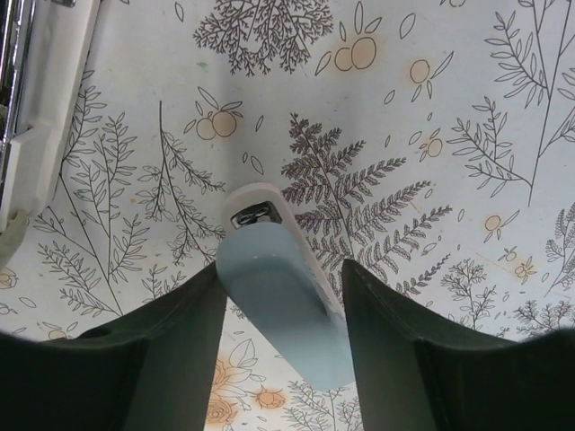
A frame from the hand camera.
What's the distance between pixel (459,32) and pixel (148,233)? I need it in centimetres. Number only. 15
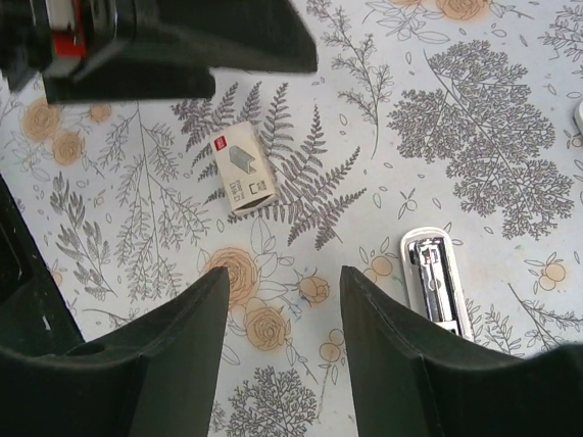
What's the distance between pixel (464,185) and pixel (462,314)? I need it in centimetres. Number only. 8
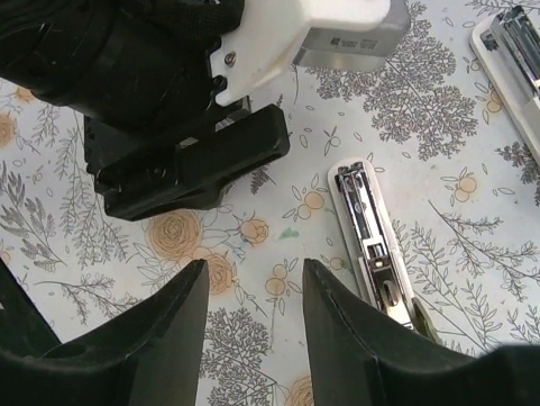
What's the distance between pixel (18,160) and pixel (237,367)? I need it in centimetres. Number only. 23
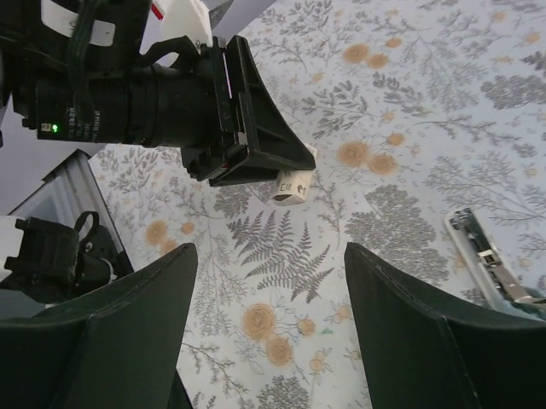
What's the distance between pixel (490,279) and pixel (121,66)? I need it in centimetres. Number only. 33
